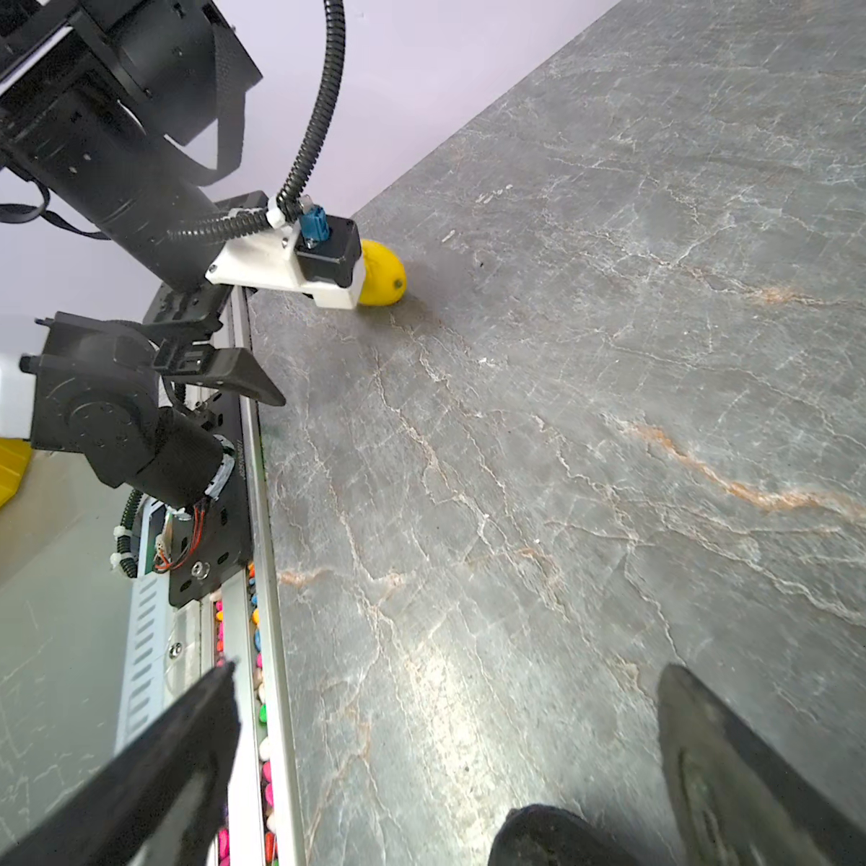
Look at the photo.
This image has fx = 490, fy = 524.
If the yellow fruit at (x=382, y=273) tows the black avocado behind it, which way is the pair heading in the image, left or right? left
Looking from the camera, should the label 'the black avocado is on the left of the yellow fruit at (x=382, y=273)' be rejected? yes
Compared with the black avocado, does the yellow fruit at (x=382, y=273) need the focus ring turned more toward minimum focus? no
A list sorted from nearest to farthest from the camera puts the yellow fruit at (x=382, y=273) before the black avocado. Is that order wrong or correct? wrong
